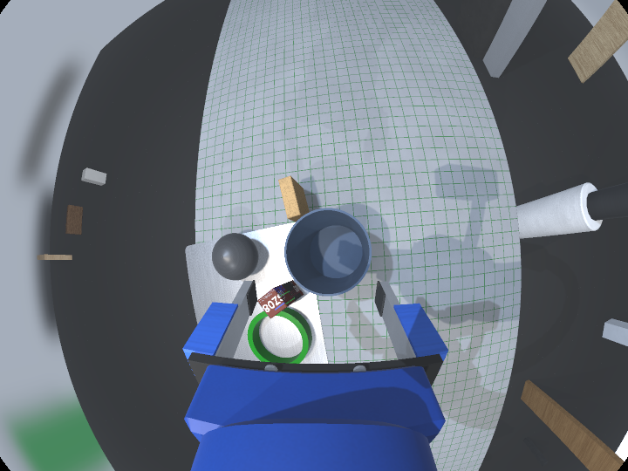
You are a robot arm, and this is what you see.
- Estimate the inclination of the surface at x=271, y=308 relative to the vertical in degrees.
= 90
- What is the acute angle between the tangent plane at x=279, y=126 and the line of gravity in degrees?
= 90
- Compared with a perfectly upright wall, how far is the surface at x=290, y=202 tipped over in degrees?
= 90
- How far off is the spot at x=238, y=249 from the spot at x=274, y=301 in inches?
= 3.3
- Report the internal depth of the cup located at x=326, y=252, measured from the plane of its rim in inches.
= 3.3
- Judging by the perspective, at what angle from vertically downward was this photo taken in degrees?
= 12
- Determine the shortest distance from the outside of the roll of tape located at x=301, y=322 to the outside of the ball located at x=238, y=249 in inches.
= 2.1
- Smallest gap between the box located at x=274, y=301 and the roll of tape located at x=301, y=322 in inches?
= 0.2
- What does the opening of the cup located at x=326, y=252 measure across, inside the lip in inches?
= 3.4
